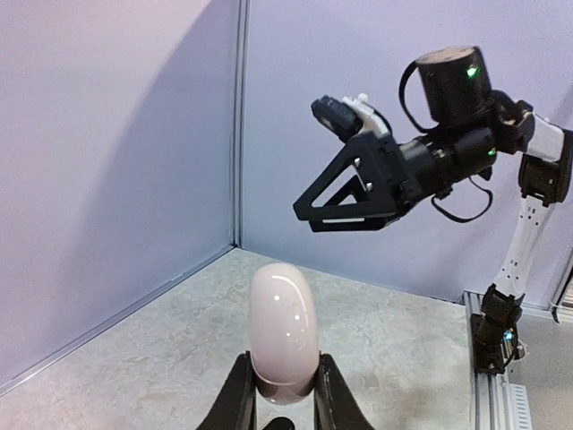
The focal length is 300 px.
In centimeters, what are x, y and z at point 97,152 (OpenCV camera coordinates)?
(-36.2, -11.3, 50.8)

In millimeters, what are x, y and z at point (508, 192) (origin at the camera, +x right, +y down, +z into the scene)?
(559, -47, 621)

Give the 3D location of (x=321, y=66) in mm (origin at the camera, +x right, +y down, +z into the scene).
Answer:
(100, -384, 748)

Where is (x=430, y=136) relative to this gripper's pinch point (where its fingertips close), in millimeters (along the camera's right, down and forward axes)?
(141, -125, 175)

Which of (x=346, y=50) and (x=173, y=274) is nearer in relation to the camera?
(x=346, y=50)

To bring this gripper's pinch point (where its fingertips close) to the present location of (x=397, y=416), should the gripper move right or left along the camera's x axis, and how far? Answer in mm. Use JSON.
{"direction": "right", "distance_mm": 181}

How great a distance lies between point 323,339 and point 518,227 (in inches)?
17.33

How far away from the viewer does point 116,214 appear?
57.8 cm

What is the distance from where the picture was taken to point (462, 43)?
22.44 inches

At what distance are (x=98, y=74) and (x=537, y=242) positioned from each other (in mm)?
875

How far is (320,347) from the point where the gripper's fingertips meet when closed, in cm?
51.7

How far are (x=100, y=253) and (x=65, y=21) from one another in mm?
458

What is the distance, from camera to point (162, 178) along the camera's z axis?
0.68m

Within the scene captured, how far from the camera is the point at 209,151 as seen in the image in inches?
32.45

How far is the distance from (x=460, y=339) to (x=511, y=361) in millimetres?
132

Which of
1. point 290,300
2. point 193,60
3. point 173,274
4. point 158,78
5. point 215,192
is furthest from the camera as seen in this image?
point 215,192

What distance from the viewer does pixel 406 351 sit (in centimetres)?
53.8

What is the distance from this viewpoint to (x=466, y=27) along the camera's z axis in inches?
21.75

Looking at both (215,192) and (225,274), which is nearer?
(225,274)

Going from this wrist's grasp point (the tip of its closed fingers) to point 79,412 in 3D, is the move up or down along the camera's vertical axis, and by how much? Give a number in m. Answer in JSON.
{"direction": "down", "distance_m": 0.269}

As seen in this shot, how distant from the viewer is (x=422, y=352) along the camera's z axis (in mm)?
532

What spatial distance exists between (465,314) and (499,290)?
19.4cm

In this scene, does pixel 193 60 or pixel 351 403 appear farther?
pixel 193 60

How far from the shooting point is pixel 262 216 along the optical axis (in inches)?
37.88

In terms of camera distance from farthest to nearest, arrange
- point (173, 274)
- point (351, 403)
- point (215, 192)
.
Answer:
point (215, 192) → point (173, 274) → point (351, 403)

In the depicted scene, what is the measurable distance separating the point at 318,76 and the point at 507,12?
1.753 ft

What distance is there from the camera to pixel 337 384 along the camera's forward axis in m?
0.07
